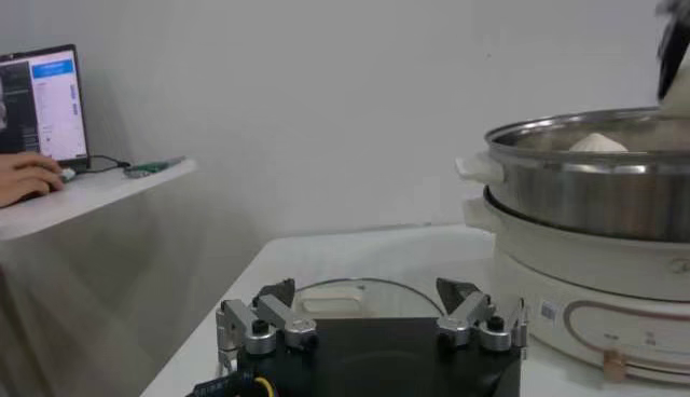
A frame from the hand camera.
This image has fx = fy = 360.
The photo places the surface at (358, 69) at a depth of 69cm.
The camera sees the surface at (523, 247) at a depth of 37cm.
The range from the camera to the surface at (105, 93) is 79cm.
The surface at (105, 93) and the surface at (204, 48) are 27cm apart.
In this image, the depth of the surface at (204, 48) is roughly 72cm.
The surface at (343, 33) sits 67cm from the camera.
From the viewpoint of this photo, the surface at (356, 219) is 78cm away.
